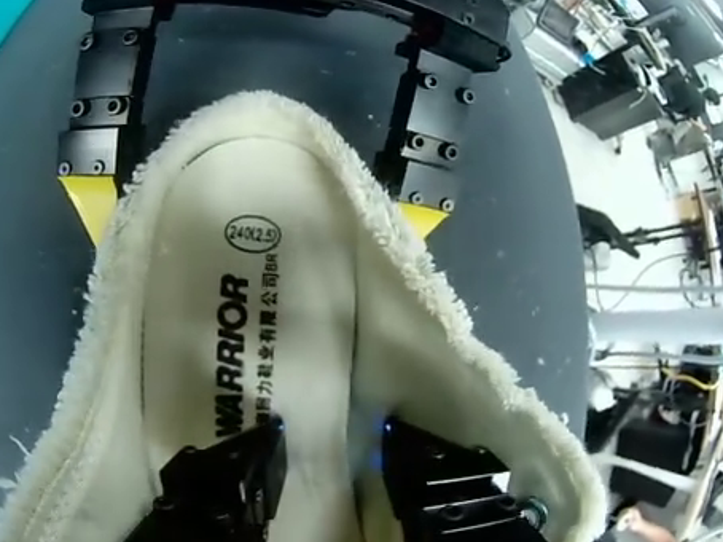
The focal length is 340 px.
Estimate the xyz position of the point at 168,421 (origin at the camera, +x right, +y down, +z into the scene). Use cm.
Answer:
(-6.0, 4.6, 8.4)

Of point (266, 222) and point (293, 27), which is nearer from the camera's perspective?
point (266, 222)

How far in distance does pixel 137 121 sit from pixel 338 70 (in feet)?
0.358

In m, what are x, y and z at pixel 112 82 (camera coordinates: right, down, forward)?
(-0.063, -0.052, 0.060)

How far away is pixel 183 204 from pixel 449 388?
9.7 centimetres

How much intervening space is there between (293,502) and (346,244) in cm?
9.0

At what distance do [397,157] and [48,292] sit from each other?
5.34 inches

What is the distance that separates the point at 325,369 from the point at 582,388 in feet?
0.662

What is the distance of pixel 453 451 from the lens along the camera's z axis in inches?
3.11

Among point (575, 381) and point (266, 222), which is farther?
point (575, 381)

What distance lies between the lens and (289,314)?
0.342 ft

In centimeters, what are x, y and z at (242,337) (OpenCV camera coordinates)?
(-3.7, 2.0, 9.9)

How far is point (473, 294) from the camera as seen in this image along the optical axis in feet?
0.523

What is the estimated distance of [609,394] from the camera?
82.7cm

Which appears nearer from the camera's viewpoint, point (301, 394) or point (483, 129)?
point (301, 394)

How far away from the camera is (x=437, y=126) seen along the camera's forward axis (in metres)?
0.097

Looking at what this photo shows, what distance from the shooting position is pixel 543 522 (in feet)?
0.192

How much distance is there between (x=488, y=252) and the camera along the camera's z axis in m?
0.168

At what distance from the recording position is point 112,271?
69 millimetres

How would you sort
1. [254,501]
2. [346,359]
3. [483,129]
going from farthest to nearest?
[483,129]
[346,359]
[254,501]

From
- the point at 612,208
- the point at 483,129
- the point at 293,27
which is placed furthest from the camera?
the point at 612,208

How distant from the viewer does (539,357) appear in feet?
0.576

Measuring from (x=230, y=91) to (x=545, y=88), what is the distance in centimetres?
218.6
